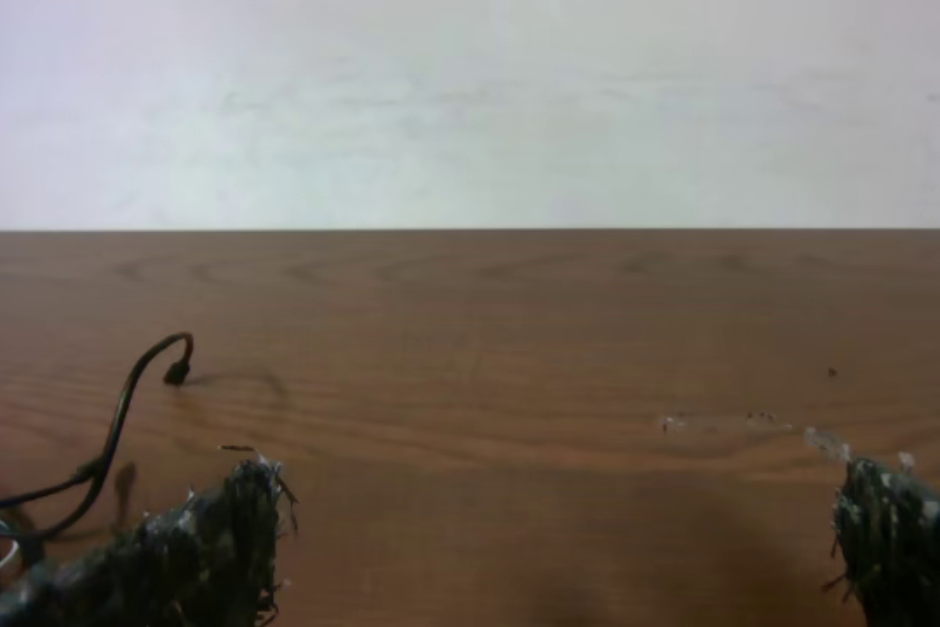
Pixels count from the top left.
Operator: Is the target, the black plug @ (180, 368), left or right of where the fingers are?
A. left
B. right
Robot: A. left
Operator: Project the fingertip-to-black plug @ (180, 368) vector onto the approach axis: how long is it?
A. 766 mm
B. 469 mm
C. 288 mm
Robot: C. 288 mm
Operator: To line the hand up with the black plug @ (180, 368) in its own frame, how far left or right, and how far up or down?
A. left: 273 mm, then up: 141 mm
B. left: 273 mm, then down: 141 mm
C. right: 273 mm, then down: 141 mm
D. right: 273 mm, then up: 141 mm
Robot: B. left: 273 mm, then down: 141 mm
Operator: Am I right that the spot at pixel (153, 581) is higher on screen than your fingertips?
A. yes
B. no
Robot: B. no
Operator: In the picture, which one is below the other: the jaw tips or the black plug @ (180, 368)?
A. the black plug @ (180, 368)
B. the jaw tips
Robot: B. the jaw tips
